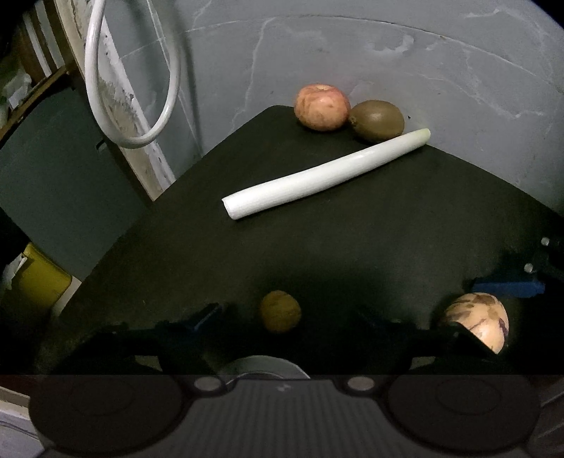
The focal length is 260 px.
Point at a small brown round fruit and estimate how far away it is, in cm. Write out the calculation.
Pixel: (280, 315)
Opposite edges: (270, 292), (289, 331)
Span in pixels = √((289 - 270)² + (331 - 292)²) = 43 px
Physical span ≈ 2.7 cm
Depth = focal length · physical span / span in pixels = 260 · 2.7 / 43 = 16.3 cm
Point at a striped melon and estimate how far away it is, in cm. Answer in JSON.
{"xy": [476, 321], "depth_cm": 11.5}
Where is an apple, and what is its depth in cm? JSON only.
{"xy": [322, 107], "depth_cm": 26.3}
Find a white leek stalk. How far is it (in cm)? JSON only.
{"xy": [328, 172], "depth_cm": 22.3}
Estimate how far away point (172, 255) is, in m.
0.215
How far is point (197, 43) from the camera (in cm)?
32.4
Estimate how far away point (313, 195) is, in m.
0.238
